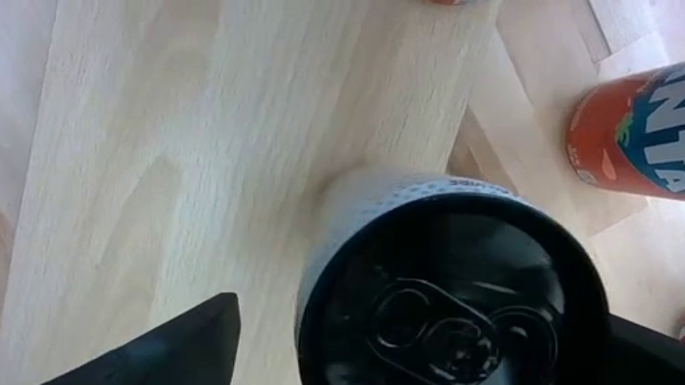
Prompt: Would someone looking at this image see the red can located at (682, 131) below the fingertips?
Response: no

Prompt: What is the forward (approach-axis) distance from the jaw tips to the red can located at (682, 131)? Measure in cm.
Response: about 8 centimetres

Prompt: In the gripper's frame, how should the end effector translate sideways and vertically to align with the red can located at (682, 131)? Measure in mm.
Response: right 118 millimetres; up 36 millimetres

